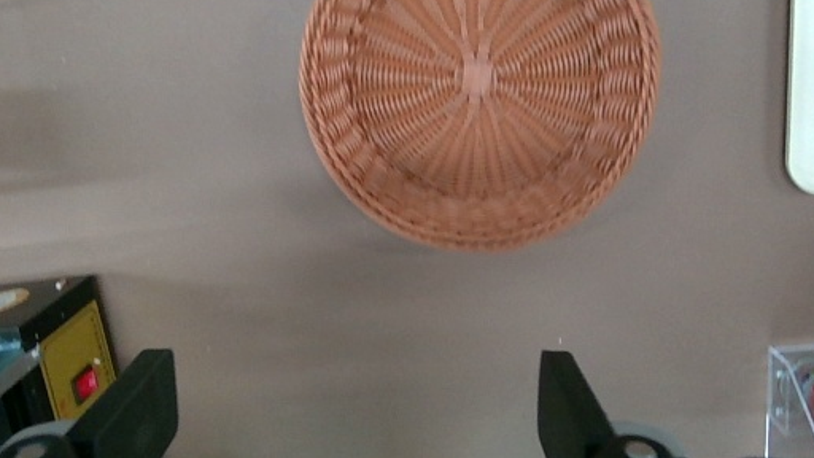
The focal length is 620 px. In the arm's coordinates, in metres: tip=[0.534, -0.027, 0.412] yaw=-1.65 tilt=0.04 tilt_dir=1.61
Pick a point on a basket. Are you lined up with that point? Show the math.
Basket: at (479, 69)
Where the gripper would land: (408, 145)
Error right in the picture ≈ 0.063 m
Error up in the picture ≈ 0.068 m
Picture right, in the arm's axes = (cos(yaw), sin(yaw)) = (cos(-1.65), sin(-1.65)) = (-0.079, -0.997)
Picture up, in the arm's axes = (-sin(yaw), cos(yaw)) = (0.997, -0.079)
Move = error right * picture right + error up * picture up = 0.063 * (-0.079, -0.997) + 0.068 * (0.997, -0.079) = (0.063, -0.068) m
Target = tip + move = (0.534, -0.027) + (0.063, -0.068) = (0.597, -0.095) m
Distance to move = sqrt(0.063^2 + (-0.068)^2) = 0.093 m
Lined up (within 0.02 m)? 0.093 >= 0.02, so no
